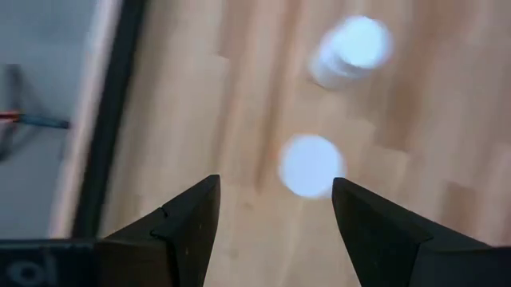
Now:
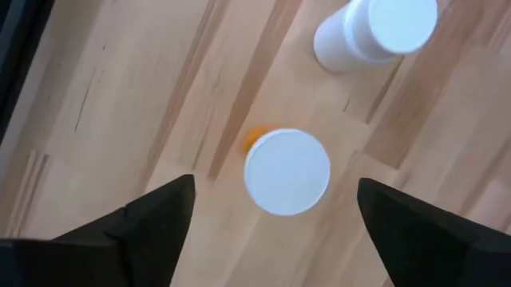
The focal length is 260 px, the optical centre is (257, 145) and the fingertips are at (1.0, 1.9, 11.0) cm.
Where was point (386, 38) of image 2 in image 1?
[355, 60]
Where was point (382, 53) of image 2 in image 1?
[358, 70]
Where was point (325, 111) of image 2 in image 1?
[332, 119]
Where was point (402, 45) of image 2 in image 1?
[368, 61]
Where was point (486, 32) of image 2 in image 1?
[451, 28]
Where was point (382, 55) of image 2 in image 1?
[358, 71]
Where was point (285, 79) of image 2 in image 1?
[296, 103]
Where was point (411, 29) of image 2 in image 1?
[371, 50]
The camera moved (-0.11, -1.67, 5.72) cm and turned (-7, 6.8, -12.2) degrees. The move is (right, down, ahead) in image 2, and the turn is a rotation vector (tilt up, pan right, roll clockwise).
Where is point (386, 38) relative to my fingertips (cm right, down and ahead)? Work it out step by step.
In image 1: (355, 60)
Lens distortion: small
Without the rotation = (355, 60) rotated by (7, -6.8, 12.2) degrees = (344, 48)
Parallax in x = 344 − 386 = -42 px
Pixels from centre = 344 − 257 = 87 px
Depth = (focal length × move right − pixels from centre × move ahead) / parallax = (260 × (-0.11) − 87 × 5.72) / (-42) = (-28.6 − 497.64) / (-42) = -526.24 / (-42) = 12.5 cm
Right of the camera = (x − centre x) × depth / focal length = (386 − 257) × 12.5 / 260 = 6.2 cm
Down from the camera = (y − centre y) × depth / focal length = (38 − 145) × 12.5 / 260 = -5.1 cm
Offset = (right, down, depth) − fingertips = (6.2, -5.1, 12.5) − (1.0, 1.9, 11.0) = (5.2, -7.0, 1.5) cm
Between the fingers? no
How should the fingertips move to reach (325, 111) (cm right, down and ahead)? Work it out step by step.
In image 1: (332, 119)
Lens distortion: small
Without the rotation = (332, 119) rotated by (7, -6.8, 12.2) degrees = (308, 101)
Parallax in x = 308 − 325 = -17 px
Pixels from centre = 308 − 257 = 51 px
Depth = (focal length × move right − pixels from centre × move ahead) / parallax = (260 × (-0.11) − 51 × 5.72) / (-17) = (-28.6 − 291.72) / (-17) = -320.32 / (-17) = 18.8 cm
Right of the camera = (x − centre x) × depth / focal length = (325 − 257) × 18.8 / 260 = 4.9 cm
Down from the camera = (y − centre y) × depth / focal length = (111 − 145) × 18.8 / 260 = -2.5 cm
Offset = (right, down, depth) − fingertips = (4.9, -2.5, 18.8) − (1.0, 1.9, 11.0) = (3.9, -4.4, 7.8) cm
Between the fingers? no
